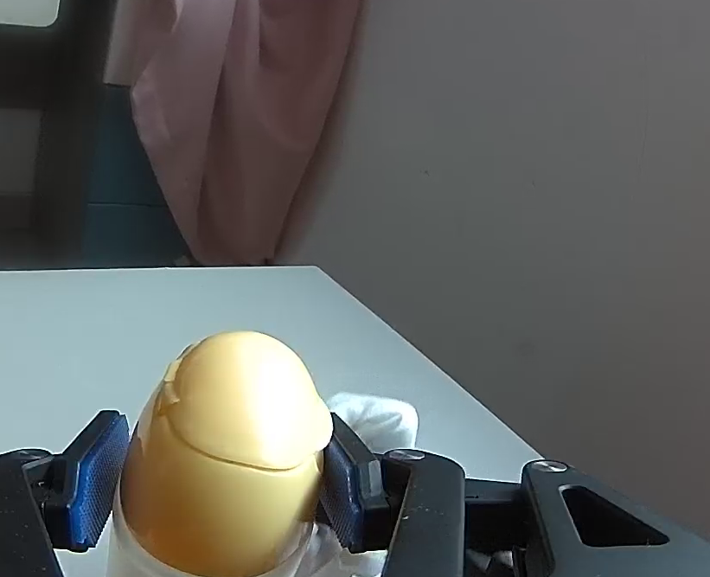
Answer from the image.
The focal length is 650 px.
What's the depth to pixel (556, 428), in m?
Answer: 0.832 metres
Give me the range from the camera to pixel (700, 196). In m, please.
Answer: 0.660 metres
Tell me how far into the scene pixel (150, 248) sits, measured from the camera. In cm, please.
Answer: 119.3 centimetres
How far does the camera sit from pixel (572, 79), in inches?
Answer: 30.8 inches
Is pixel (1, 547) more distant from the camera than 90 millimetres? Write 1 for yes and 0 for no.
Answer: 0
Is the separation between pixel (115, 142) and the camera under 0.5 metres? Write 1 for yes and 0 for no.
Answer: 0
